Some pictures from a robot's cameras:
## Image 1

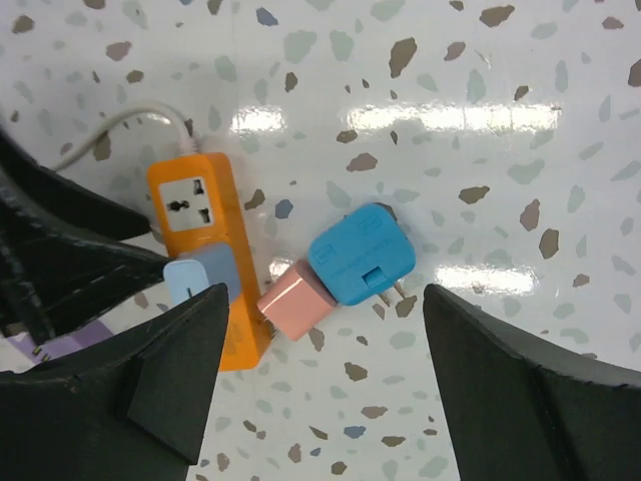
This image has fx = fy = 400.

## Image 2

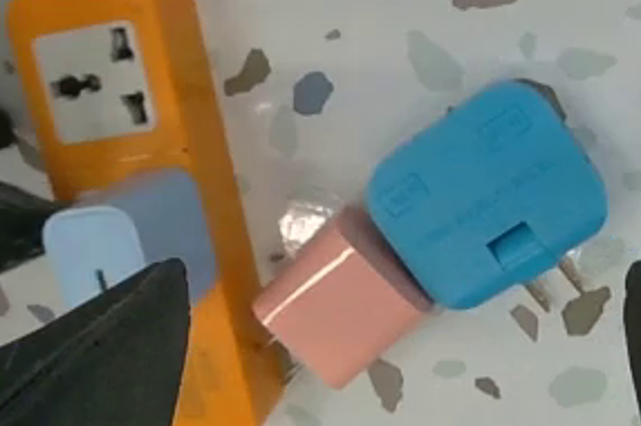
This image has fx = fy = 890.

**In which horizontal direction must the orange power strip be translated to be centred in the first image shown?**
Right.

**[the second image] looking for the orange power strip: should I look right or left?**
Left.

